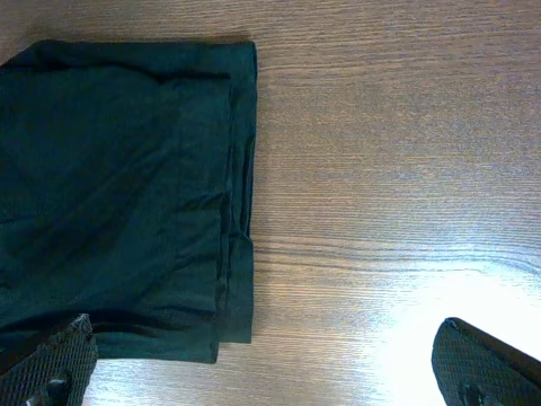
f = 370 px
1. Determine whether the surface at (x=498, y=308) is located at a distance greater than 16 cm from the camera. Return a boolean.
true
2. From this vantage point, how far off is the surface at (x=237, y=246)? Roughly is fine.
~35 cm
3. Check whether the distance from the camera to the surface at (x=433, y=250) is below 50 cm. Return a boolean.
true
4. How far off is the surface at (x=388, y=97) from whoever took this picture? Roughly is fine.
~32 cm
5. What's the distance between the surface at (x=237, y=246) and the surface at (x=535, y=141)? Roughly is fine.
~28 cm
